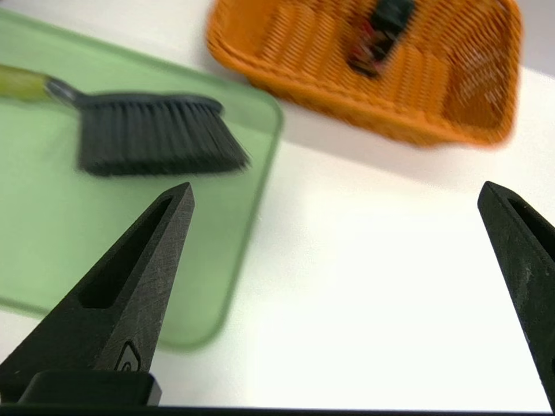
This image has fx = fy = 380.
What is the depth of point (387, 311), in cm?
36.7
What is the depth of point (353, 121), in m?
0.407
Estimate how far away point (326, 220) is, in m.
0.383
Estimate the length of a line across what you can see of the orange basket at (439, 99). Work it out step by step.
Actual span: about 26.5 cm
Edge pixels: (242, 72), (517, 72)
Span in the image = 517 - 242 = 275 px
